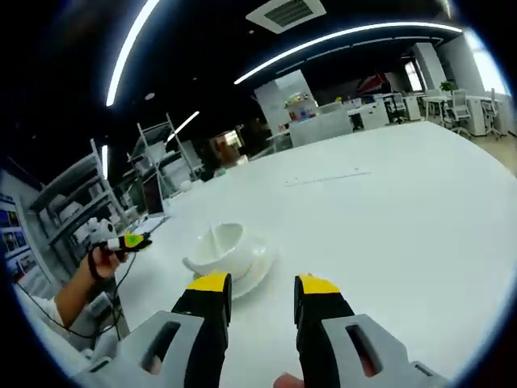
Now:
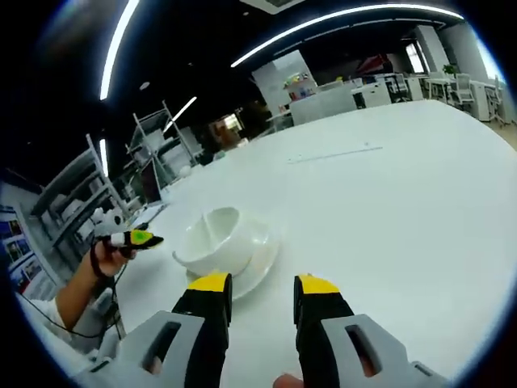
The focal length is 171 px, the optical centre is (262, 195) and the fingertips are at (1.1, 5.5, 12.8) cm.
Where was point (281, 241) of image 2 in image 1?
[277, 254]
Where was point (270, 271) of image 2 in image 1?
[265, 278]
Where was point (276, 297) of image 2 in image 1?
[269, 301]
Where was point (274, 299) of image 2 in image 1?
[267, 302]
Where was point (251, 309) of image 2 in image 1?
[248, 310]
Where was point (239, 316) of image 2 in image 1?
[237, 315]
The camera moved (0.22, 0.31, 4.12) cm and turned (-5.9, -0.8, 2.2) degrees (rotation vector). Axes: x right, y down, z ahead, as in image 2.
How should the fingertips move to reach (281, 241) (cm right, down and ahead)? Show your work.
In image 1: (277, 254)
Lens distortion: small
With the camera's turn undone = (277, 254) rotated by (5.9, 0.8, -2.2) degrees = (281, 234)
Disparity in y = 234 - 241 = -7 px, too small to triangulate
Depth ≈ 23.7 cm
Right of the camera = (x - centre x) · depth / focal length = (281 - 262) · 23.7 / 171 = 2.6 cm
Down from the camera = (y - centre y) · depth / focal length = (241 - 195) · 23.7 / 171 = 6.4 cm
From the fingertips = (right, down, depth) - fingertips = (2.6, 6.4, 23.7) - (1.1, 5.5, 12.8) = (1.5, 0.9, 10.9) cm
Would the fingertips close on that exact spot? no
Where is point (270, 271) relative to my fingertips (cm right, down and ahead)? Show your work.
In image 1: (265, 278)
Lens distortion: too large to triangulate
Depth ≈ 19.8 cm
Right of the camera ≈ 1.1 cm
Down from the camera ≈ 9.5 cm
From the fingertips = (right, down, depth) - fingertips = (1.1, 9.5, 19.8) - (1.1, 5.5, 12.8) = (0.0, 4.0, 7.0) cm
Would the fingertips close on that exact spot? no
